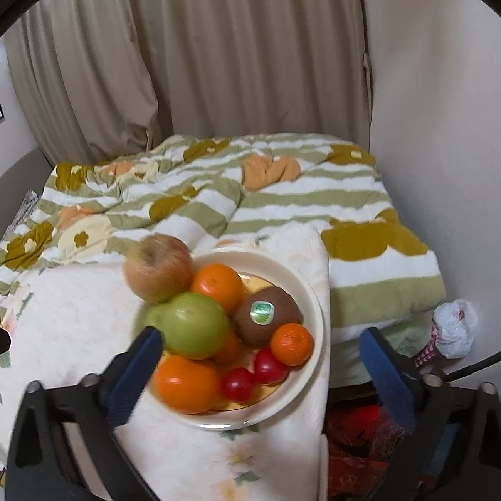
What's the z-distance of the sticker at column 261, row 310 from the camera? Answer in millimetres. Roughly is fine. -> 206
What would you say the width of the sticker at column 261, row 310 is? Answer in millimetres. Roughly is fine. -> 21
